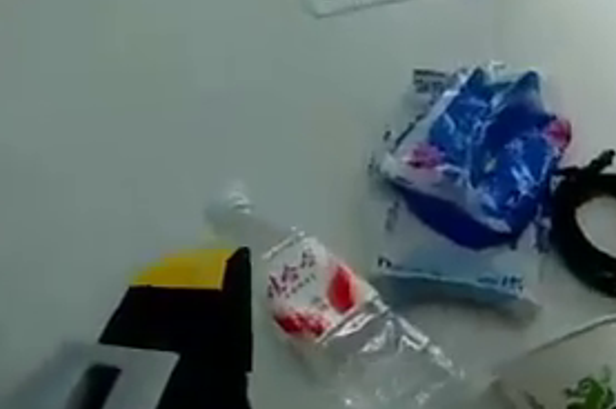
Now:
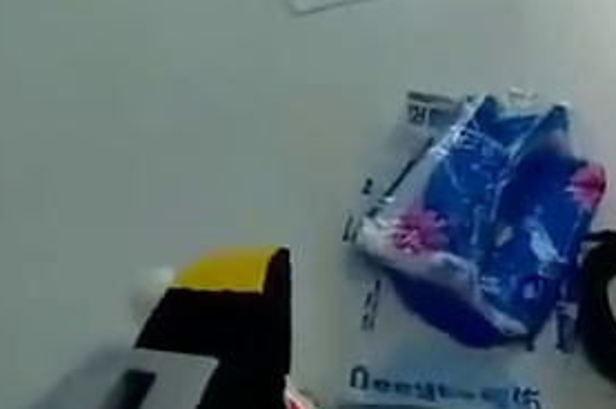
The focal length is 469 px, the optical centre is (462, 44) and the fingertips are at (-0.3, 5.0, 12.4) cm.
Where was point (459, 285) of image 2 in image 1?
[458, 195]
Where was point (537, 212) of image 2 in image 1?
[515, 149]
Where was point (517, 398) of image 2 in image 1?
[505, 284]
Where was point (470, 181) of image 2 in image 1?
[464, 126]
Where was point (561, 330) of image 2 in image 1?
[539, 236]
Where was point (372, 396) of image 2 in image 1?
[395, 272]
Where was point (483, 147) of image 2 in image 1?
[473, 103]
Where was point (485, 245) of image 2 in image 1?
[476, 171]
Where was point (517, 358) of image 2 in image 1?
[503, 256]
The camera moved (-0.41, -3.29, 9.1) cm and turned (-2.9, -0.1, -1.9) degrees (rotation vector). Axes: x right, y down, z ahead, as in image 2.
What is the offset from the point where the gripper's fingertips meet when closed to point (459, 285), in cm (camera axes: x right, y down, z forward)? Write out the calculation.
Same point in image 1: (458, 195)
Lens distortion: too large to triangulate
Depth ≈ 19.8 cm
Right of the camera ≈ -0.1 cm
Down from the camera ≈ 11.2 cm
From the fingertips = (right, down, depth) - fingertips = (-0.1, 11.2, 19.8) - (-0.3, 5.0, 12.4) = (0.2, 6.2, 7.4) cm
Between the fingers? no
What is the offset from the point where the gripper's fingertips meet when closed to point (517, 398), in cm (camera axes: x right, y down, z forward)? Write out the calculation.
Same point in image 1: (505, 284)
Lens distortion: too large to triangulate
Depth ≈ 17.2 cm
Right of the camera ≈ 2.6 cm
Down from the camera ≈ 16.6 cm
From the fingertips = (right, down, depth) - fingertips = (2.6, 16.6, 17.2) - (-0.3, 5.0, 12.4) = (2.9, 11.6, 4.8) cm
Between the fingers? no
